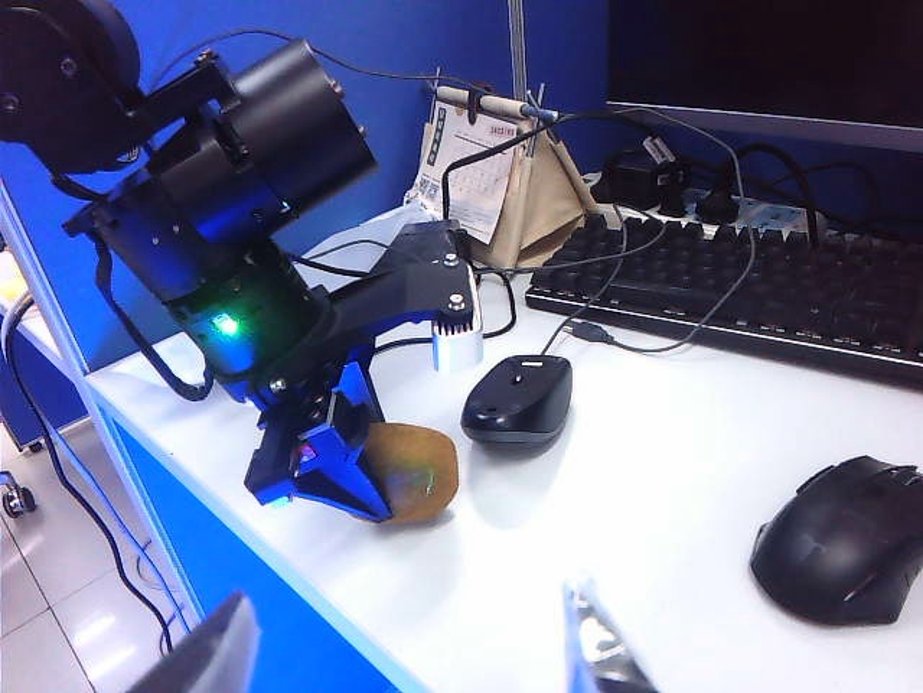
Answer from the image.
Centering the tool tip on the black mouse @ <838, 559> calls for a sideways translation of 17.4 centimeters to the right.
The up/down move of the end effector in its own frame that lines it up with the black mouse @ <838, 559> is 15.9 centimeters down.
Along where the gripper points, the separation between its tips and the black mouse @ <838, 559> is 14.6 centimeters.
